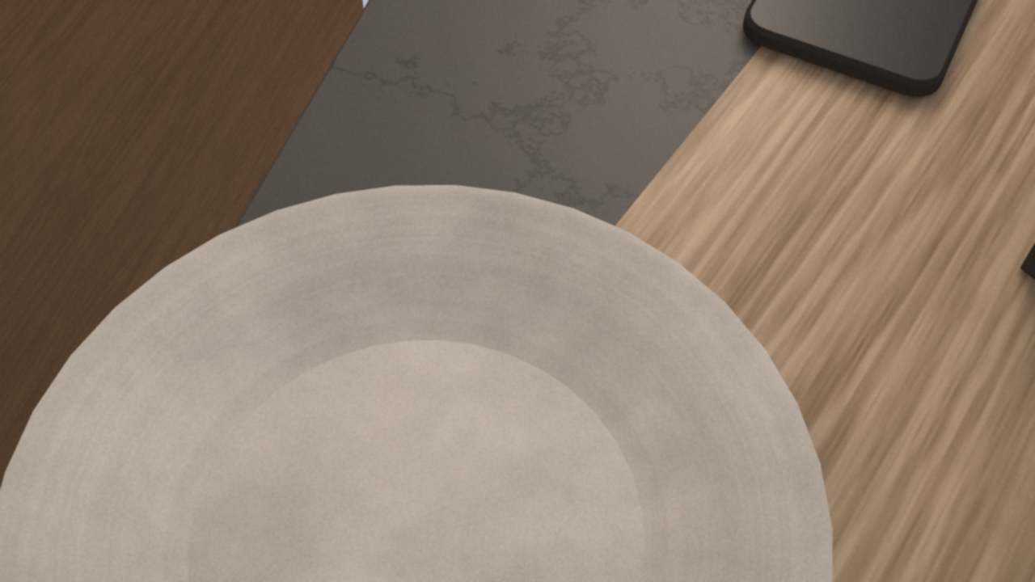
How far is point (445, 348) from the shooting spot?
36.2 cm

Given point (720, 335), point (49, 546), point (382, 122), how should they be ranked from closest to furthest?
point (49, 546)
point (720, 335)
point (382, 122)

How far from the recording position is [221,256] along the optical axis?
36.0 centimetres

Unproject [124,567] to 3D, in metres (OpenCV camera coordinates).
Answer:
(-0.105, 0.074, 0.314)

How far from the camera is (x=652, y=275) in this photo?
1.175ft

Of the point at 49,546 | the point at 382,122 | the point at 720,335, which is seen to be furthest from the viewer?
the point at 382,122

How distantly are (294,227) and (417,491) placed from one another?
94mm

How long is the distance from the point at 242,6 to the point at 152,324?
523 millimetres

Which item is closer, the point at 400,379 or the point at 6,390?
the point at 400,379

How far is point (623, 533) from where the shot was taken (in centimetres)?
32.7

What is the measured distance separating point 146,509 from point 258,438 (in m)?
0.037

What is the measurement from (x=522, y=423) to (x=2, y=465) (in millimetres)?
451

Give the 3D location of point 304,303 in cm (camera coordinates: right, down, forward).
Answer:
(-6.6, 0.4, 36.3)

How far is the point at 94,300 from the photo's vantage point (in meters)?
0.729

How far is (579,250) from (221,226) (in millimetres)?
569

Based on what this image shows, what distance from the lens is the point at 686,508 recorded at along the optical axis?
32.6 centimetres

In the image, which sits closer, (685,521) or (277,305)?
(685,521)

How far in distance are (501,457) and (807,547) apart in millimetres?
89

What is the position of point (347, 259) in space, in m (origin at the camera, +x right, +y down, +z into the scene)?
(-0.053, -0.010, 0.368)

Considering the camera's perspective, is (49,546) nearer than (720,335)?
Yes

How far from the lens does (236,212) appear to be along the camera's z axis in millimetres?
898

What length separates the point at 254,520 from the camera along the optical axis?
328 mm

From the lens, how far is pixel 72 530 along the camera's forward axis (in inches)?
12.35
